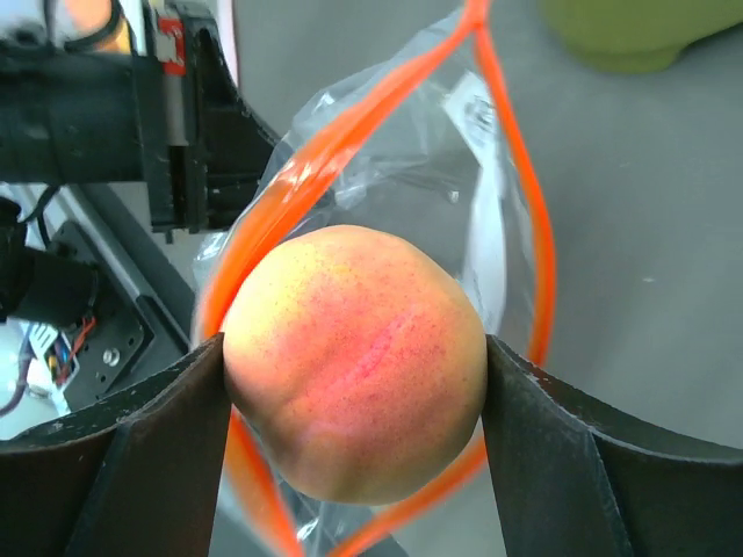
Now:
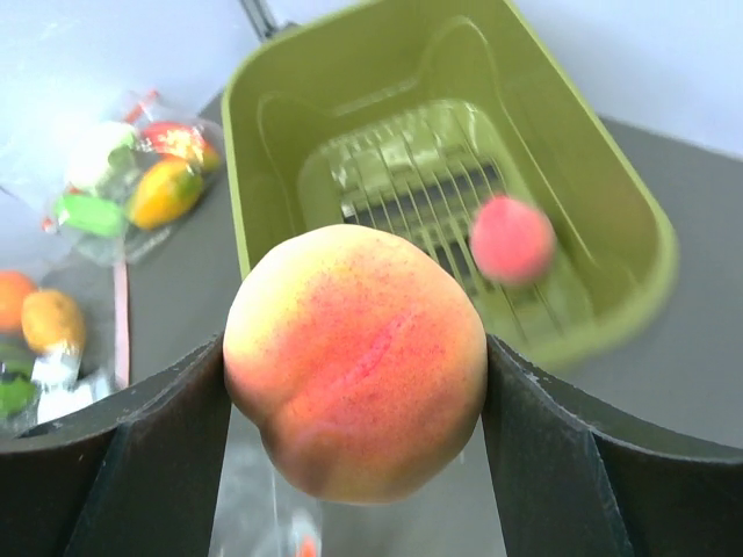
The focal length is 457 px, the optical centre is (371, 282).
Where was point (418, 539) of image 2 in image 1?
[683, 231]
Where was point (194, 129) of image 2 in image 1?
out of view
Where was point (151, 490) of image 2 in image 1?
on the gripper
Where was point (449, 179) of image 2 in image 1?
out of view
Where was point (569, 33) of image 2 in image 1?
out of view
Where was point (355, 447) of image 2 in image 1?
moved
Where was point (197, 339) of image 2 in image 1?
[321, 36]
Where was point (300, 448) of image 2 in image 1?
moved
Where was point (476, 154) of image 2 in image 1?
out of view
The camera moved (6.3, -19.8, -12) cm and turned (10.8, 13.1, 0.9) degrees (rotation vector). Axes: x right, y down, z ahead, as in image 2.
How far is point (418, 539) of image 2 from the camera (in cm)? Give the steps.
Same point in image 1: (683, 231)
Lens distortion: small
Without the rotation = (683, 231) rotated by (-10.8, -13.1, -0.9) degrees = (547, 315)
Shift in y = 315 - 539 = -224 px
Pixels from centre = 315 - 282 = 33 px
Depth = (focal length * move down - pixels from centre * move ahead) / shift = (457 * (-19.8) - 33 * (-12)) / (-224) = (-9048.6 - (-396)) / (-224) = -8652.6 / (-224) = 38.6 cm
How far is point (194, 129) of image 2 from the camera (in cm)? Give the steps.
Same point in image 1: out of view, so can't triangulate
Depth ≈ 58.3 cm
